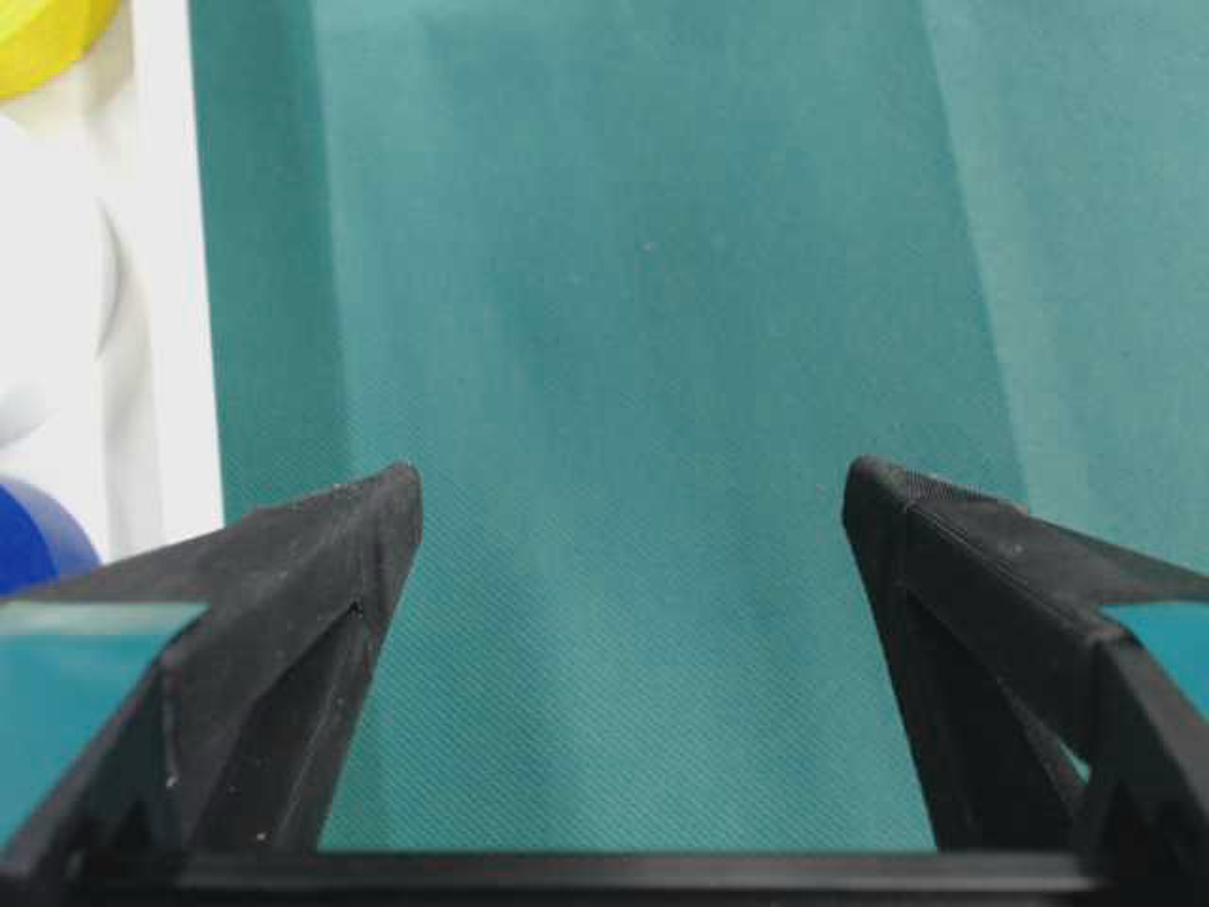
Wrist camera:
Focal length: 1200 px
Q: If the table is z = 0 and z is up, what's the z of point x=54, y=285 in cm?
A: 1.9 centimetres
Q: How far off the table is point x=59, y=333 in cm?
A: 1.7 centimetres
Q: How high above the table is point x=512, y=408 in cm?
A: 0.0 centimetres
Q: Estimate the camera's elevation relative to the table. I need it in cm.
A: 24.2 centimetres
